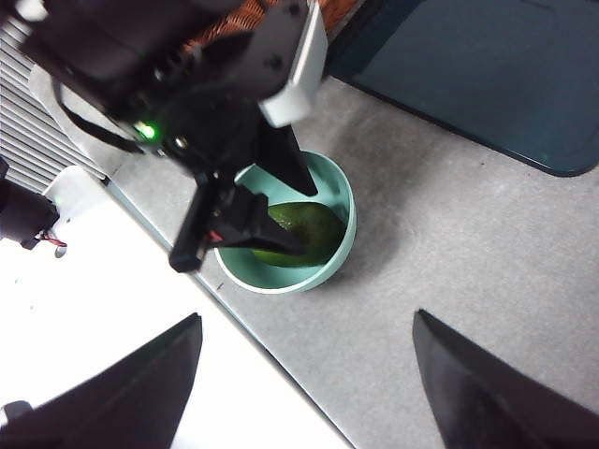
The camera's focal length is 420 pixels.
> If the hand keeps moving straight where it points, how far until the fingertips are level with the bowl at pixel (339, 201)?
0.229 metres.
> Lateral shift needed to align the end effector with the tray at pixel (486, 75)?
Right: 0.150 metres.
> Along the approach axis only, how far from the fingertips to the tray at pixel (486, 75)?
0.273 metres.
> Robot, how far are your fingertips from the avocado at pixel (299, 231)?
0.198 metres.
> Up or down in my own frame, to aim at the tray at pixel (486, 75)?
Up.
> What lateral correction lines the TCP up with the bowl at pixel (339, 201)?
Right: 0.027 metres.
